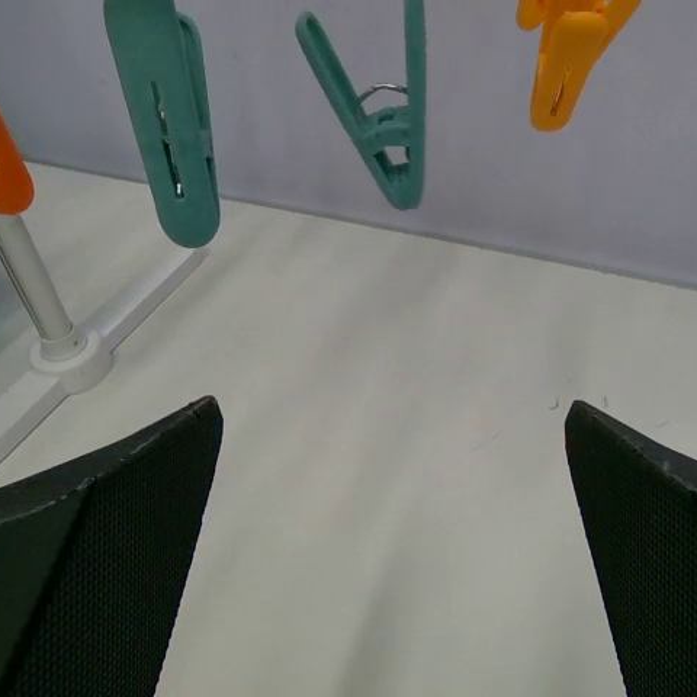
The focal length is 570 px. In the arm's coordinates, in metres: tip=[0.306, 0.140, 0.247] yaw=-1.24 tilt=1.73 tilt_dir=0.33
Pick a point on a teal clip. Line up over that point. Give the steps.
Teal clip: at (156, 42)
Where the gripper would land: below the image
Error right in the image ≈ -0.049 m
Error up in the image ≈ 0.035 m
Image right, in the arm's axes = (cos(yaw), sin(yaw)) = (cos(-1.24), sin(-1.24)) = (0.325, -0.946)
Image up, in the arm's axes = (-sin(yaw), cos(yaw)) = (0.946, 0.325)
Move = error right × image right + error up × image up = -0.049 × (0.325, -0.946) + 0.035 × (0.946, 0.325) = (0.017, 0.058) m
Goal = tip + move = (0.306, 0.140) + (0.017, 0.058) = (0.323, 0.198) m
Distance to move = √(0.017² + 0.058²) = 0.060 m
Already lined up (within 0.02 m)? 0.060 ≥ 0.02, so no
